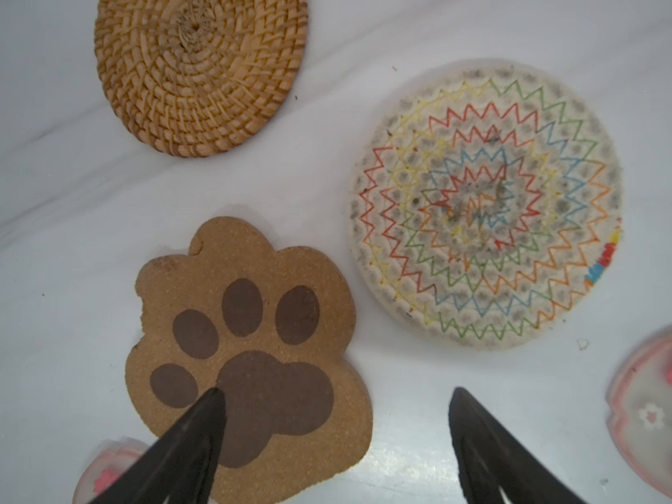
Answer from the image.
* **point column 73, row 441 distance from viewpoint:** 6.0 in
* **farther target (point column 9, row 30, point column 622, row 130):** point column 9, row 30
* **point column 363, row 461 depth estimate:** 5.1 in
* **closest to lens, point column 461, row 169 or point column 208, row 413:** point column 208, row 413
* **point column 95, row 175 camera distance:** 5.7 in
